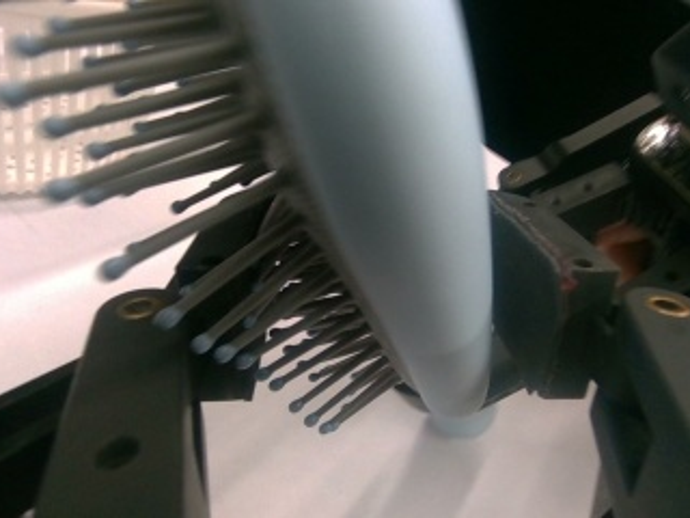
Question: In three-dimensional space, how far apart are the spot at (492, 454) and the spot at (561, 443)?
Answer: Looks like 0.053 m.

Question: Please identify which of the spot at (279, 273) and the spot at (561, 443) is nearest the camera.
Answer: The spot at (279, 273) sits closer.

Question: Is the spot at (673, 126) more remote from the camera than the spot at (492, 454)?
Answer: no

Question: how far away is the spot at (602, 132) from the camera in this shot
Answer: 0.145 m.

